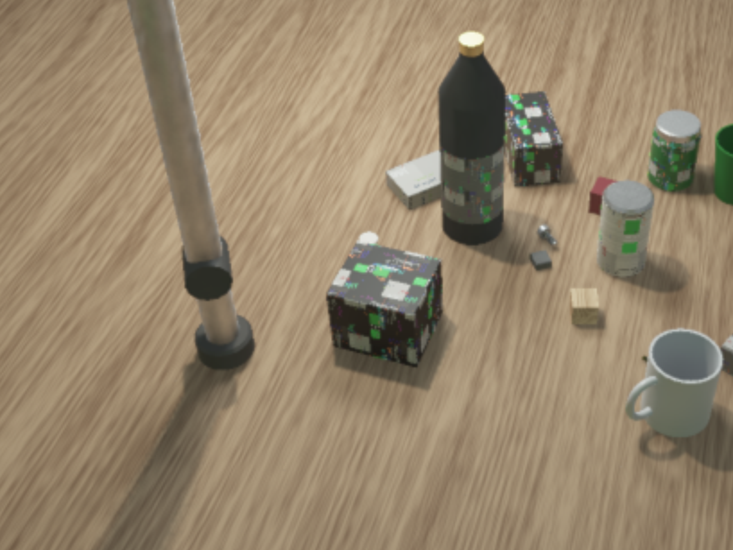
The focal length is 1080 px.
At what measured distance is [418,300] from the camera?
4.330 ft

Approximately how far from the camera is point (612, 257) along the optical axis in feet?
4.708

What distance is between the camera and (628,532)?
46.55 inches

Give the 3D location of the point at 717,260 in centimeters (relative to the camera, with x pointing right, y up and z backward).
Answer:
(48.0, 2.0, -146.8)

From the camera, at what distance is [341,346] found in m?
1.399

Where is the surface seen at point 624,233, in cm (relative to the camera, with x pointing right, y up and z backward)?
(33.5, 5.4, -139.8)

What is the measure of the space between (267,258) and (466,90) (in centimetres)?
38.3

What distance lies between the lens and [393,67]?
6.088 ft

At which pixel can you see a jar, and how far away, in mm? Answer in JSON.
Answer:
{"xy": [674, 151], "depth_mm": 1518}

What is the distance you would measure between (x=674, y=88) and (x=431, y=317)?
66.9 cm

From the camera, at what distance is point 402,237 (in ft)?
5.073

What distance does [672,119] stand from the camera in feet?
5.015

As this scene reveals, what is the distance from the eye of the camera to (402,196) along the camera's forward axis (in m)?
1.588
